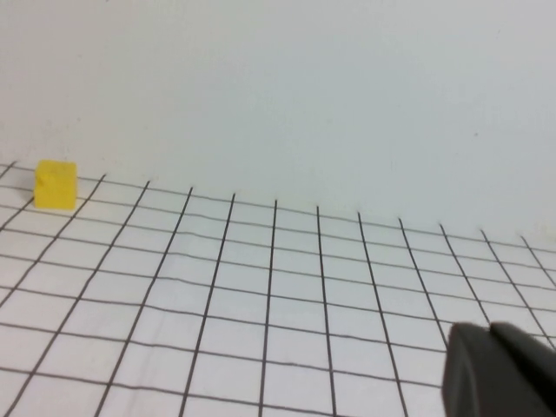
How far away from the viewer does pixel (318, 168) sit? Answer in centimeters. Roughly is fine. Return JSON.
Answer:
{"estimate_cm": 57}
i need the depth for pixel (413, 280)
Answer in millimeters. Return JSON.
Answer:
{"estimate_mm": 496}
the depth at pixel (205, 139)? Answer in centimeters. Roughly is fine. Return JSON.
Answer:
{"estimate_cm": 57}
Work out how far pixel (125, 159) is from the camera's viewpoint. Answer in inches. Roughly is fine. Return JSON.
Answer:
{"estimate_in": 23}
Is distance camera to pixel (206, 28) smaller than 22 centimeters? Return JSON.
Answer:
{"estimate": false}
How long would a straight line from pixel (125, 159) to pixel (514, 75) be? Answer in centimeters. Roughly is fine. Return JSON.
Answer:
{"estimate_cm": 41}
